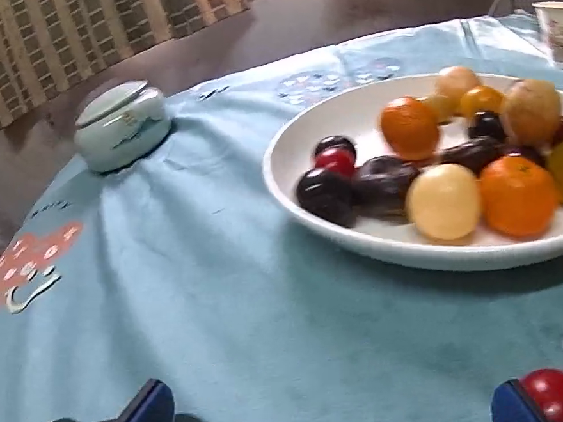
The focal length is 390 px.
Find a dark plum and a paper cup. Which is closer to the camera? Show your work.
Dark plum: pixel (324, 194), depth ≈ 21.0 cm
Paper cup: pixel (562, 21), depth ≈ 32.9 cm
Depths: 21.0 < 32.9
Answer: dark plum
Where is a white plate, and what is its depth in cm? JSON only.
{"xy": [349, 113], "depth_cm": 32.4}
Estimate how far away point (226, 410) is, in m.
0.169
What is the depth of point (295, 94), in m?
0.450
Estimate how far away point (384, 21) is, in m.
0.954
